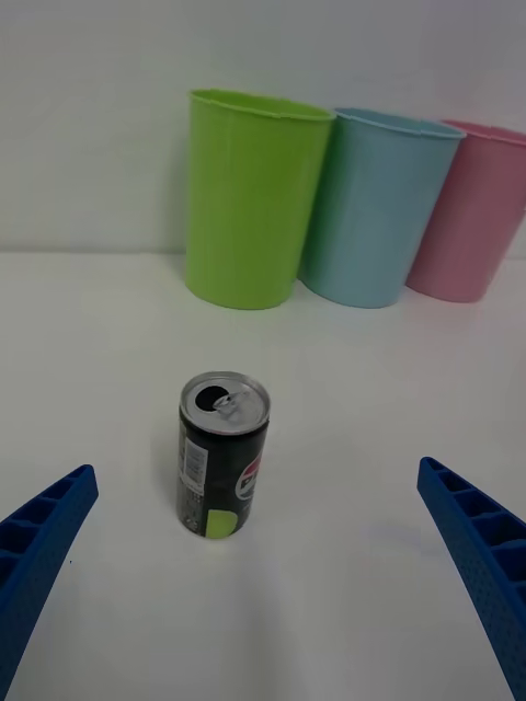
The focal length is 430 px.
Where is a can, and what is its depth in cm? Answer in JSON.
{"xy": [221, 429], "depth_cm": 23.3}
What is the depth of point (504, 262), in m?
0.83
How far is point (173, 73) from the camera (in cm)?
51.7
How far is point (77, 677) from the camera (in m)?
0.21
